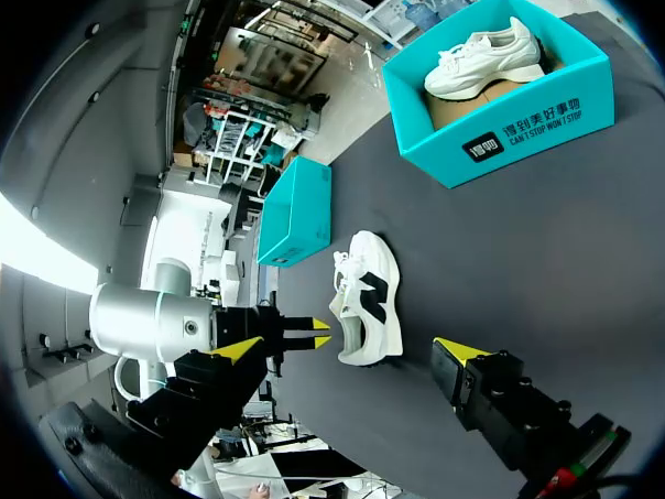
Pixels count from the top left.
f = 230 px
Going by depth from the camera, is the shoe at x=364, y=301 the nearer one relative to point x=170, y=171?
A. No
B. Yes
B
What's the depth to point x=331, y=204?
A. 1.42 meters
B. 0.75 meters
B
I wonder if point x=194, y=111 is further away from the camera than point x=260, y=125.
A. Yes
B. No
B
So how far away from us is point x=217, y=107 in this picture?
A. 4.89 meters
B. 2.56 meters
B
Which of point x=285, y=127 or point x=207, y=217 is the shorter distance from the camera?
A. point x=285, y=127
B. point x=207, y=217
A
